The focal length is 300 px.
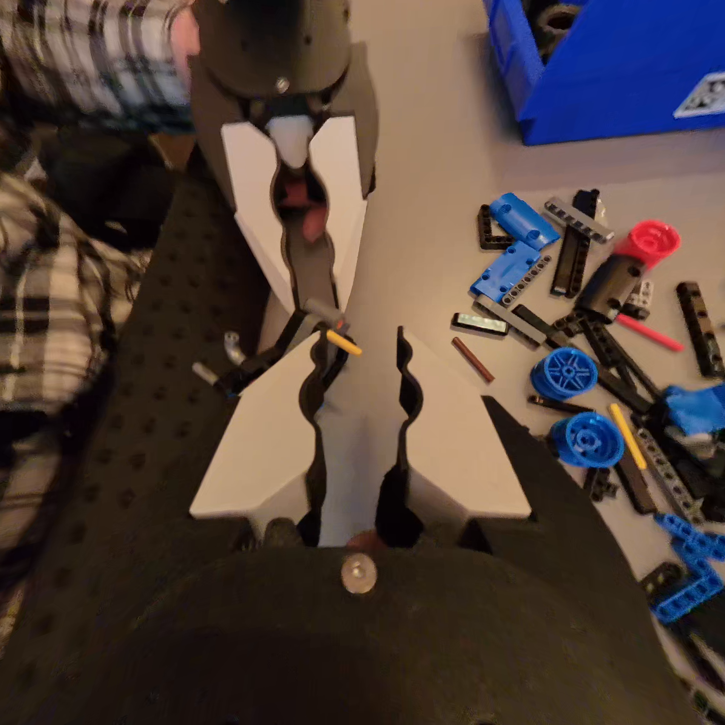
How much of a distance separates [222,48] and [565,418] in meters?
0.272

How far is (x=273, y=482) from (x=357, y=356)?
158mm

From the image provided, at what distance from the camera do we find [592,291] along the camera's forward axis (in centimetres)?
21.3

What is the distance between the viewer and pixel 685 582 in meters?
0.162

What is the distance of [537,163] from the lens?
0.269 metres

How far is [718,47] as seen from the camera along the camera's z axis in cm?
20.6

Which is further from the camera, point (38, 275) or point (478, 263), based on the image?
point (478, 263)

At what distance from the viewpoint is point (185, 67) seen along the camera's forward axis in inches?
8.35

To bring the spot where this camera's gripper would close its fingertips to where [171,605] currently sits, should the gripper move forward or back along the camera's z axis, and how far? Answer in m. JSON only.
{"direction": "back", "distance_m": 0.107}

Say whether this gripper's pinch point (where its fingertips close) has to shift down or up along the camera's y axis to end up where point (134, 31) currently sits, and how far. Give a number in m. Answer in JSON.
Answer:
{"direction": "up", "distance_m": 0.213}

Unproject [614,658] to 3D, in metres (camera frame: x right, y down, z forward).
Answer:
(0.034, 0.040, 0.041)

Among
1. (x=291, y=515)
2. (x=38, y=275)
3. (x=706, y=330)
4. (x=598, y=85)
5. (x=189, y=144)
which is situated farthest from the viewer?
(x=189, y=144)

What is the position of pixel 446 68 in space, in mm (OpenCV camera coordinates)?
(88, -308, 319)

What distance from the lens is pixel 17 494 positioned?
170 mm

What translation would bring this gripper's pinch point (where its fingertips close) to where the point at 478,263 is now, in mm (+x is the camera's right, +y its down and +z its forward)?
(91, -63, 87)

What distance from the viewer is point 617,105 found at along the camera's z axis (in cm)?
24.2

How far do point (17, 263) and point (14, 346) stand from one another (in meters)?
0.053

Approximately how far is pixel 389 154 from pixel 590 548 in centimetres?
32.4

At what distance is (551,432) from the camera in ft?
0.628

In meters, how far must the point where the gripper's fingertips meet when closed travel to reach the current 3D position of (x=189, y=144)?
0.594

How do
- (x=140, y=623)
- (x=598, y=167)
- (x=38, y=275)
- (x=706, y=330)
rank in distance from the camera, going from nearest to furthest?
(x=140, y=623) → (x=38, y=275) → (x=706, y=330) → (x=598, y=167)

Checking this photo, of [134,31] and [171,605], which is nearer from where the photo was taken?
[171,605]

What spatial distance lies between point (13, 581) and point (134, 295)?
0.197 meters

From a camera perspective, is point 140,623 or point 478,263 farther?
point 478,263

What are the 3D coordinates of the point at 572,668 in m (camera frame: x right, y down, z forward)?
(0.028, 0.040, 0.040)

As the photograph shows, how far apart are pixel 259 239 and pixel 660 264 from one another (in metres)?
0.287

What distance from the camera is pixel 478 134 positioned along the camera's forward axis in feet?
0.936
